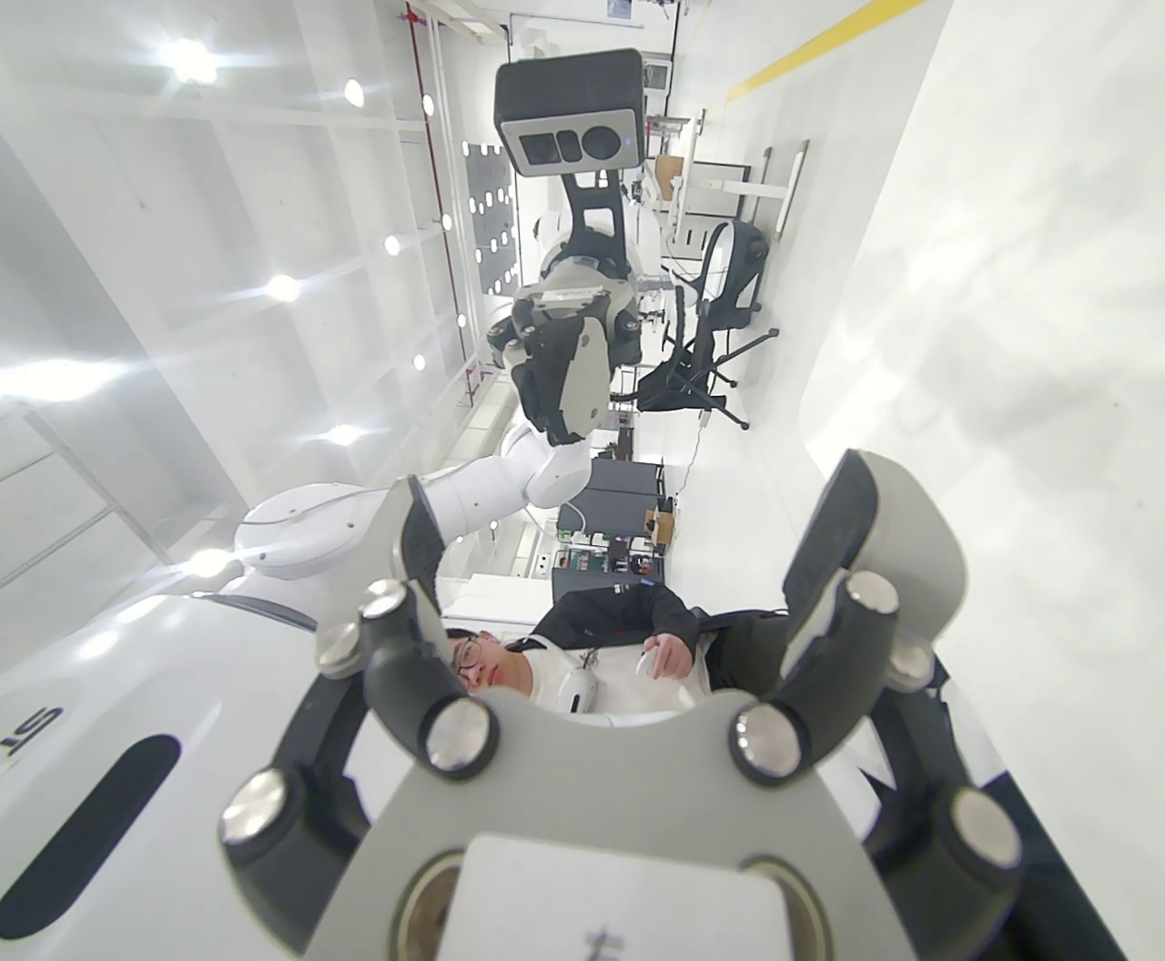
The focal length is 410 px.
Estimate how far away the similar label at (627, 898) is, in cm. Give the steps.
Physical span: about 3.8 cm
Endpoints: (452, 898), (784, 898)
Span in pixels = 784 - 452 = 332 px
Depth = focal length * physical span / span in pixels = 410 * 3.8 / 332 = 4.7 cm
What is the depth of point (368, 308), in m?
4.78
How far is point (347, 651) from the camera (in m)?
0.07
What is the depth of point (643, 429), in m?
6.03
